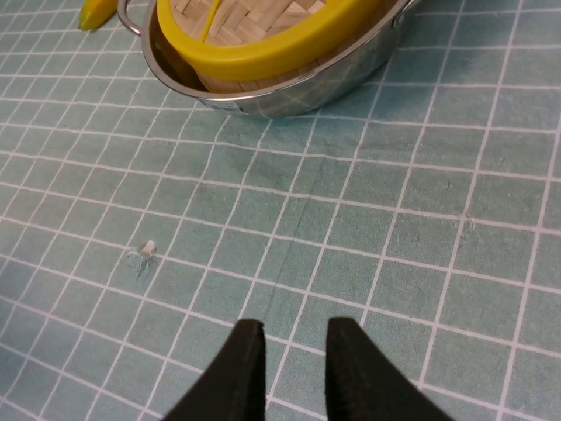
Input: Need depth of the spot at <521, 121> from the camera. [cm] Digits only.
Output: 40.8
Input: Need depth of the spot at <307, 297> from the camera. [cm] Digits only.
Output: 41.3
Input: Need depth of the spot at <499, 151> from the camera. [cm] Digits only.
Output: 40.5
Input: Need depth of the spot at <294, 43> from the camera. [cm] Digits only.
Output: 42.3
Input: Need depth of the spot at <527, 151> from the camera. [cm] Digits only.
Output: 39.5
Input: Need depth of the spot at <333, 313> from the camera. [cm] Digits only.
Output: 39.8
